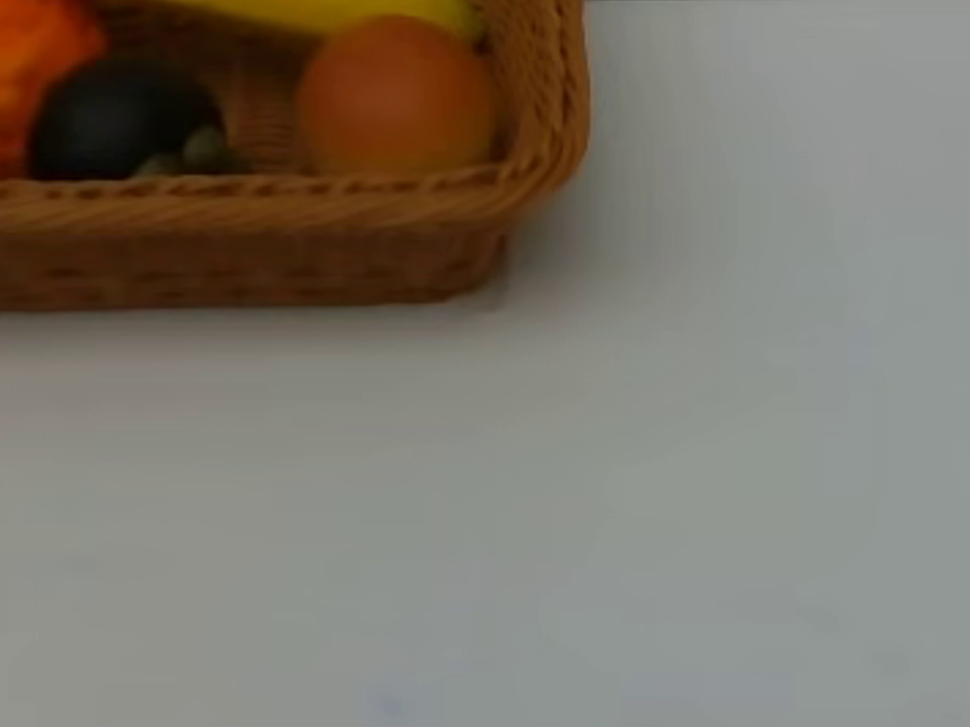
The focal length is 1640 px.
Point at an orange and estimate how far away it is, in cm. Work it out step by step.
Position in the image: (397, 97)
Edges: (299, 95), (495, 95)
Size in pixels = 495 - 299 = 196 px
True size ~ 6.3 cm
Distance = focal length * true size / size in pixels = 1640 * 6.3 / 196 = 52.7 cm
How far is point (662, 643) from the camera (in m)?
0.455
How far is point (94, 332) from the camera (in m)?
0.538
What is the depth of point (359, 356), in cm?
53.1
